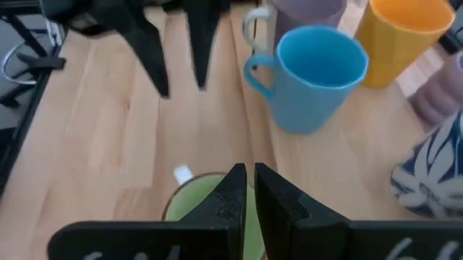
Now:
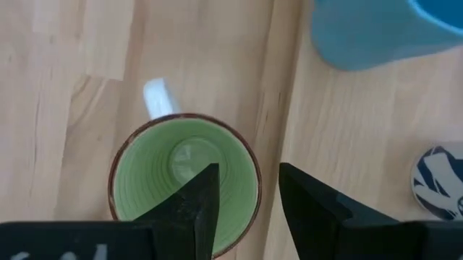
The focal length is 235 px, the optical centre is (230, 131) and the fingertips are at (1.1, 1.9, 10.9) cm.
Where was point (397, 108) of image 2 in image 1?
[353, 149]
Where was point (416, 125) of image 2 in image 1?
[373, 158]
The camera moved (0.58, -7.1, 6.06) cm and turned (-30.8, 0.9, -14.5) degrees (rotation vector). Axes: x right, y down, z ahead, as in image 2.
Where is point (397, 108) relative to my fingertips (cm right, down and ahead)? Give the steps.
Match in image 1: (353, 149)
Lens distortion: small
Corrected for the turn = (353, 149) rotated by (30.8, -0.9, 14.5) degrees = (365, 50)
Parallax in y = 50 - 108 = -58 px
Pixels from centre = 50 - 131 = -81 px
Depth = (focal length * move down - pixels from centre * move ahead) / parallax = (235 * (-7.1) - (-81) * 6.06) / (-58) = (-1668.5 - (-490.86)) / (-58) = -1177.64 / (-58) = 20.3 cm
Right of the camera ~ 14.6 cm
Down from the camera ~ -2.0 cm
Offset = (right, down, depth) - fingertips = (14.6, -2.0, 20.3) - (1.1, 1.9, 10.9) = (13.5, -3.9, 9.4) cm
Would closing now pinch that exact spot? no
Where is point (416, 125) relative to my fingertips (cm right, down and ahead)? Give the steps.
Match in image 1: (373, 158)
Lens distortion: small
Corrected for the turn = (373, 158) rotated by (30.8, -0.9, 14.5) degrees = (379, 65)
Parallax in y = 65 - 125 = -60 px
Pixels from centre = 65 - 131 = -66 px
Depth = (focal length * move down - pixels from centre * move ahead) / parallax = (235 * (-7.1) - (-66) * 6.06) / (-60) = (-1668.5 - (-399.96)) / (-60) = -1268.54 / (-60) = 21.1 cm
Right of the camera ~ 16.9 cm
Down from the camera ~ -0.6 cm
Offset = (right, down, depth) - fingertips = (16.9, -0.6, 21.1) - (1.1, 1.9, 10.9) = (15.8, -2.5, 10.2) cm
Would closing now pinch that exact spot? no
